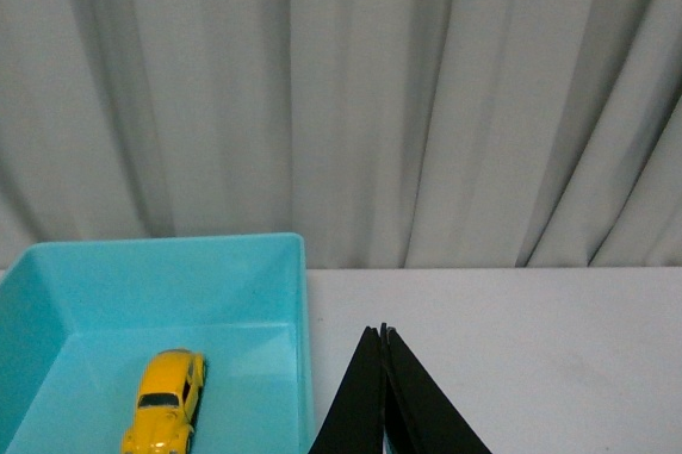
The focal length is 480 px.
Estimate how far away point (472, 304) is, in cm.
51.0
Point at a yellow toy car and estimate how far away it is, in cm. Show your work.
Position in the image: (156, 442)
Opposite edges: (136, 403), (193, 416)
Apparent size = √((193 - 136)² + (416 - 403)²) = 58 px
True size ≈ 4.3 cm
Depth = focal length × true size / apparent size = 480 × 4.3 / 58 = 35.6 cm
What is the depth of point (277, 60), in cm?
40.4
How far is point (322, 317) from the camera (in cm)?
49.1
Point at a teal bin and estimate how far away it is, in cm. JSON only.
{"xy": [45, 365], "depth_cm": 41.5}
